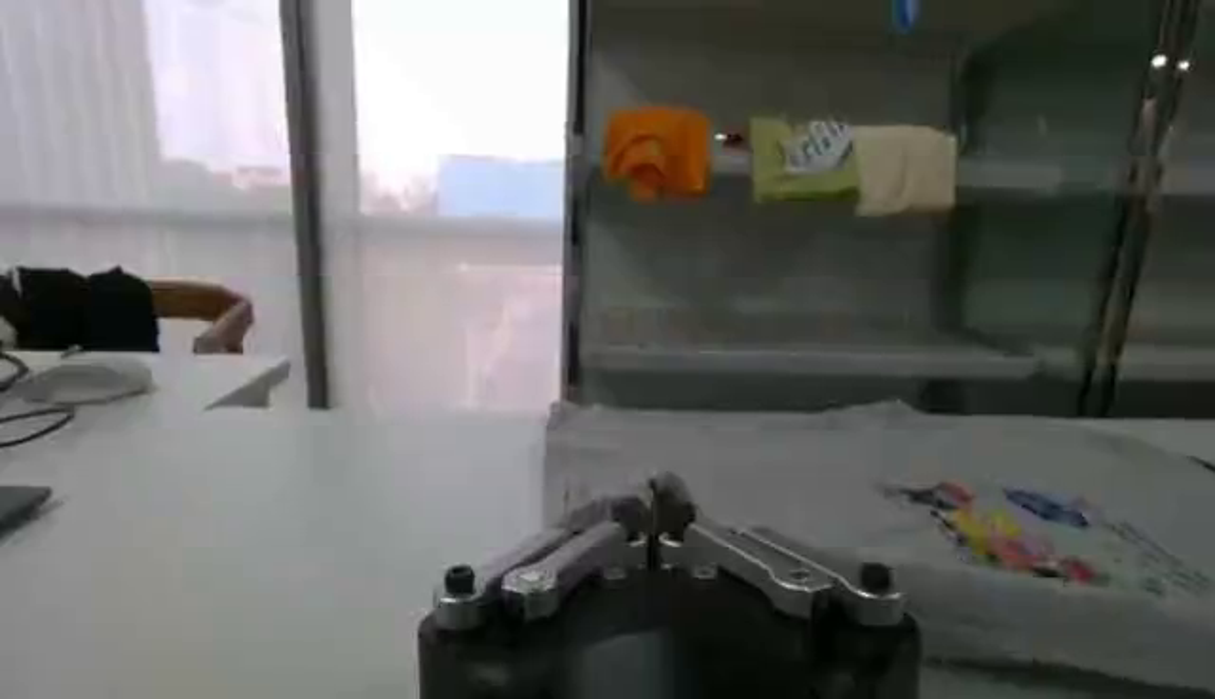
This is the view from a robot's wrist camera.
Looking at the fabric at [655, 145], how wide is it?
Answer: ~18.2 centimetres.
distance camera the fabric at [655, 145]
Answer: ~106.5 centimetres.
